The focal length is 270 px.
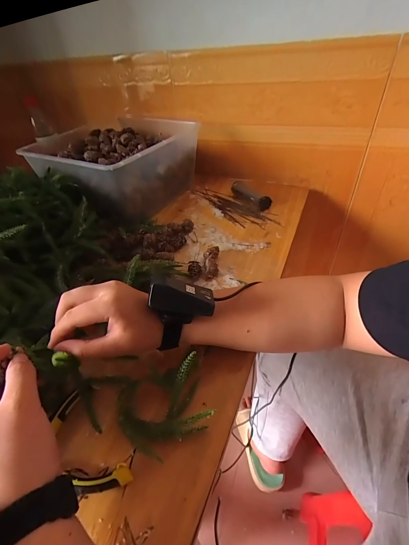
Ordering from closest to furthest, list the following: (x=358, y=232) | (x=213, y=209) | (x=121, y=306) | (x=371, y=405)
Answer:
1. (x=121, y=306)
2. (x=371, y=405)
3. (x=213, y=209)
4. (x=358, y=232)

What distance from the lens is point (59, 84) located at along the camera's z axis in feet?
2.489

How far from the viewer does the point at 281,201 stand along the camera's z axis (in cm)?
61.0

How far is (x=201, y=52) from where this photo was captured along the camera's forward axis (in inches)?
25.65

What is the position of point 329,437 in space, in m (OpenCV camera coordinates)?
(0.203, 0.268, 0.443)

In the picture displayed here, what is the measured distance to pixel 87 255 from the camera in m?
0.467

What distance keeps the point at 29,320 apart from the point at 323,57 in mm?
692

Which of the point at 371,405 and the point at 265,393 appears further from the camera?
the point at 265,393

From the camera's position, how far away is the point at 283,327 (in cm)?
31.8

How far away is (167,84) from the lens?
69.8 cm

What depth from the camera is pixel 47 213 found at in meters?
0.508

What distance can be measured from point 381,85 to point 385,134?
90 mm

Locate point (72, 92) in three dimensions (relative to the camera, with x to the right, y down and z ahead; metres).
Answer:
(-0.374, -0.510, 0.775)

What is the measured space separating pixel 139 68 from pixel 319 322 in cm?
73.8

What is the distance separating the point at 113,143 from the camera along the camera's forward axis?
642 mm

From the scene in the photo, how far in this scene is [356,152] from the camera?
1.996ft

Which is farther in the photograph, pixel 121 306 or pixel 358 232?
pixel 358 232

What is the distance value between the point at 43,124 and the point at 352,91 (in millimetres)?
820

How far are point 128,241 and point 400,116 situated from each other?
574mm

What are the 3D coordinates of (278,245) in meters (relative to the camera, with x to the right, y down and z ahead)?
(0.135, -0.049, 0.499)

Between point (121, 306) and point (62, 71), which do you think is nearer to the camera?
point (121, 306)

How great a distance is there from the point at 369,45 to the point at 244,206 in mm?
367

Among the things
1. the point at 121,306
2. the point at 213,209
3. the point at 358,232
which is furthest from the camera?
the point at 358,232
